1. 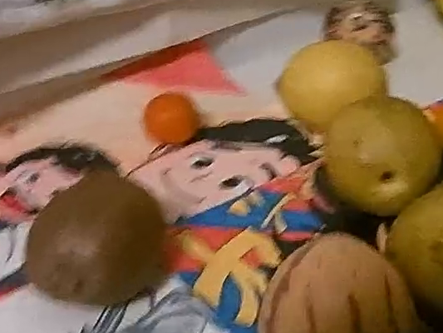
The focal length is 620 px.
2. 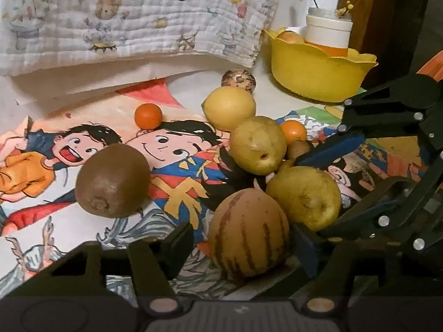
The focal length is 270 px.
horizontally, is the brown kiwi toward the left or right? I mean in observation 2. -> Left
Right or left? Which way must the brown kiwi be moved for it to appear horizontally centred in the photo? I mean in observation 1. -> Right
